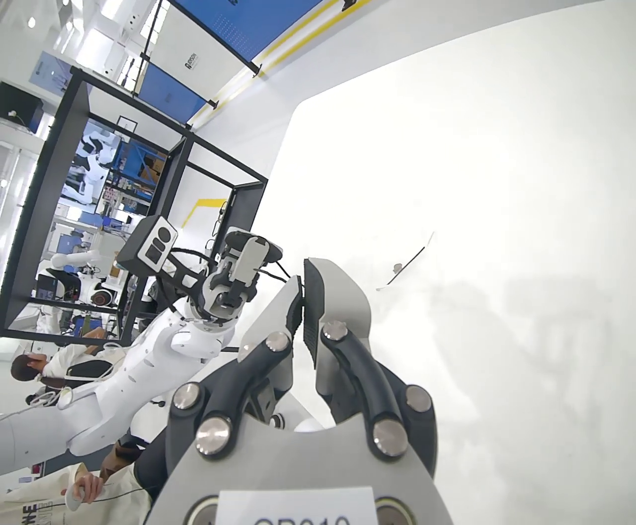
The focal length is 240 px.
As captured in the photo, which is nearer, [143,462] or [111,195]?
[143,462]

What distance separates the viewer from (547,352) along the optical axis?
193 mm

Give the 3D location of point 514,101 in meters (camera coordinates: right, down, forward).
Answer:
(0.244, -0.205, 0.256)

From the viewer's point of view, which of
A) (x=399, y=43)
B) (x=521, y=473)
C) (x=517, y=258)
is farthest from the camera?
(x=399, y=43)

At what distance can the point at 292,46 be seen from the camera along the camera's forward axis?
105.82 inches

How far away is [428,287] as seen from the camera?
0.919ft

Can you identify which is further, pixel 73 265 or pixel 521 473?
pixel 73 265

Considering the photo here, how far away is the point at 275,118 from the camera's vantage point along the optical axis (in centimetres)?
243.9

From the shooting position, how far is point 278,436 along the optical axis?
2.43 inches

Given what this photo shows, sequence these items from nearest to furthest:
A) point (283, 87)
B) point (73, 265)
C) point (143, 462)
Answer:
point (143, 462)
point (73, 265)
point (283, 87)

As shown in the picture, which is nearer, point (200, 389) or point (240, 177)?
point (200, 389)

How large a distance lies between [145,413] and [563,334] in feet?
10.056

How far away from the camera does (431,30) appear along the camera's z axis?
1.344 metres

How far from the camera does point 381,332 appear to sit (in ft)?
1.003

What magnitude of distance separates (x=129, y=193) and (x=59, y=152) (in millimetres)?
4027

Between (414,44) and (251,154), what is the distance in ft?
5.795

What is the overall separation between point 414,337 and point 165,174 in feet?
4.101

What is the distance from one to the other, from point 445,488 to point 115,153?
16.815ft

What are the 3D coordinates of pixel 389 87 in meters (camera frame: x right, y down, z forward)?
(0.143, -0.338, 0.411)

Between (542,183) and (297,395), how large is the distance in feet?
1.357

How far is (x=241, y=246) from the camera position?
240 mm

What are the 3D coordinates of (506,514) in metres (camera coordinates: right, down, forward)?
(0.162, 0.200, 0.179)

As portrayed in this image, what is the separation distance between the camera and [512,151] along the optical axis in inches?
9.78
